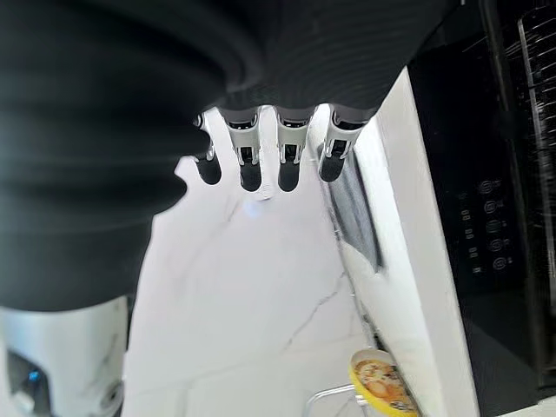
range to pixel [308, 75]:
0.072 metres
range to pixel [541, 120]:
0.314 metres
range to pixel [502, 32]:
0.293 metres
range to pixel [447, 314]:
0.325 metres
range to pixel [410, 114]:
0.282 metres
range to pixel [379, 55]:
0.066 metres
